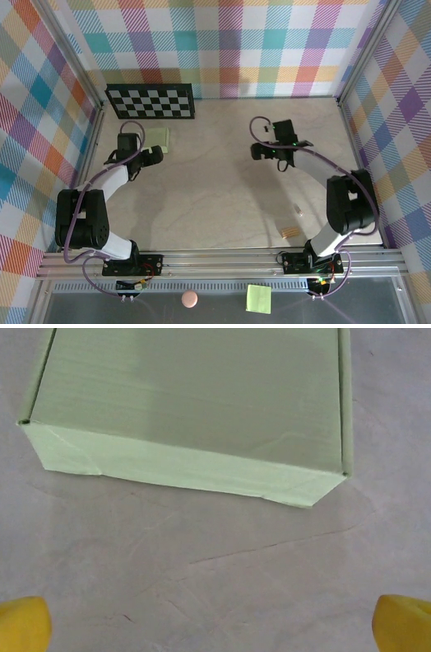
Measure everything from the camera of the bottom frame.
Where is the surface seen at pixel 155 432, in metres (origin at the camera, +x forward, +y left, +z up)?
(0.139, 0.026, 0.025)

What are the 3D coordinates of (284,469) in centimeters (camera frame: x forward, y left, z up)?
(15.2, -3.2, 0.9)

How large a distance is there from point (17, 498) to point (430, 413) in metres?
0.267

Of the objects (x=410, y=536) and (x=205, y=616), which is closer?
(x=205, y=616)

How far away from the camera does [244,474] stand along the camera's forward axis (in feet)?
0.523

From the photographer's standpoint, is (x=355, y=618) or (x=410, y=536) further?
(x=410, y=536)

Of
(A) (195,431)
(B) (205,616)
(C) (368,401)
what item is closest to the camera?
(A) (195,431)

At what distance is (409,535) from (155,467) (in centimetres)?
16.0

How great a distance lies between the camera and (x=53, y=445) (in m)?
0.143

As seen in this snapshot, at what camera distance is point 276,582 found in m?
0.175

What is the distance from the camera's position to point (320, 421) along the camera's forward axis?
0.158m

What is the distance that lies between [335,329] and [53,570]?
19.2 cm

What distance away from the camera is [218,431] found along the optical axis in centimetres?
14.5

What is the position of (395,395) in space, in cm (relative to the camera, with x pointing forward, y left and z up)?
(22.7, -12.6, 6.6)

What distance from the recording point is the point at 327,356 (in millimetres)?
169

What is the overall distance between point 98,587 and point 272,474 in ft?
0.331

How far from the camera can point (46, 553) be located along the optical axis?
6.13 inches

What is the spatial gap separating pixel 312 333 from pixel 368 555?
128 millimetres

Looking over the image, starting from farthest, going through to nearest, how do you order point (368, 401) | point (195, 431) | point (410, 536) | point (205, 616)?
point (368, 401)
point (410, 536)
point (205, 616)
point (195, 431)

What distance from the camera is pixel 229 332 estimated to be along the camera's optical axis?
0.528ft

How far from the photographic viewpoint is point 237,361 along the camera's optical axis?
157 millimetres

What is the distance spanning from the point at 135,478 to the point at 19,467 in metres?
0.060

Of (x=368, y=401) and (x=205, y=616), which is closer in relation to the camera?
(x=205, y=616)
